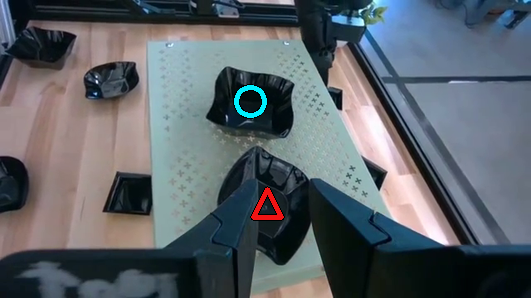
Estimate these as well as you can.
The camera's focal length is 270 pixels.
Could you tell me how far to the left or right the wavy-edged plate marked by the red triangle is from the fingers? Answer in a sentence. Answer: The lateral move that lines the hand up with the wavy-edged plate marked by the red triangle is 0.007m to the left.
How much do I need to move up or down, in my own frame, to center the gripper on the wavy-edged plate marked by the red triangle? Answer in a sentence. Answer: Seen from the wrist camera, the wavy-edged plate marked by the red triangle sits off the gripper axis vertically, at 0.076m down.
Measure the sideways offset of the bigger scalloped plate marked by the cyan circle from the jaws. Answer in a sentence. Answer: The left-right offset of the bigger scalloped plate marked by the cyan circle with respect to the end effector is 0.026m to the left.
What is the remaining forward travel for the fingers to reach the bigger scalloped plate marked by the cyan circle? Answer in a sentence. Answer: The approach-axis offset between the TCP and the bigger scalloped plate marked by the cyan circle is 0.230m.
